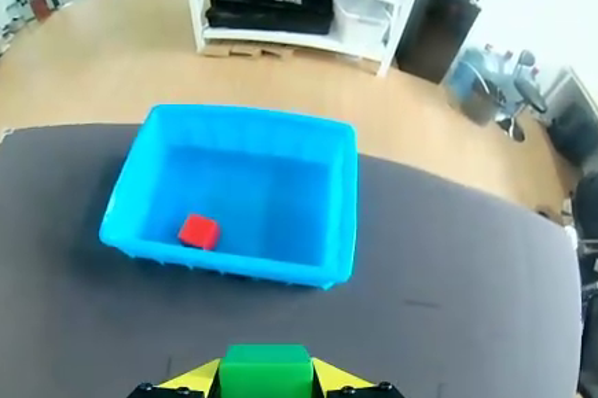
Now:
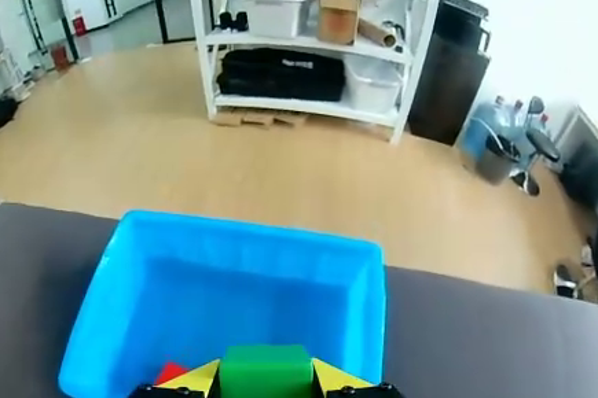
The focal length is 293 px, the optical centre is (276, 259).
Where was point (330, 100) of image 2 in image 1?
[318, 34]
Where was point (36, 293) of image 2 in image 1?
[59, 193]
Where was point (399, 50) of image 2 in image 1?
out of view
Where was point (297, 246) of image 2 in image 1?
[291, 128]
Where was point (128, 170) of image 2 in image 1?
[118, 103]
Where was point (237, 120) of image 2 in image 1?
[225, 51]
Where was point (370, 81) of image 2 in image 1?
[358, 18]
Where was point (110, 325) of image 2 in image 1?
[138, 197]
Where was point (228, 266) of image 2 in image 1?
[235, 149]
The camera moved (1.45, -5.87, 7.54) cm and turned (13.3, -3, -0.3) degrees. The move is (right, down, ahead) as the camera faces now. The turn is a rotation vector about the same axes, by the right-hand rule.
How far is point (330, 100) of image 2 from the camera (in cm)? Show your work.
Same point in image 1: (318, 34)
Lens distortion: too large to triangulate
Depth ≈ 139.8 cm
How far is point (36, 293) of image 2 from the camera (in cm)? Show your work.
Same point in image 1: (59, 193)
Lens distortion: too large to triangulate
Depth ≈ 27.3 cm
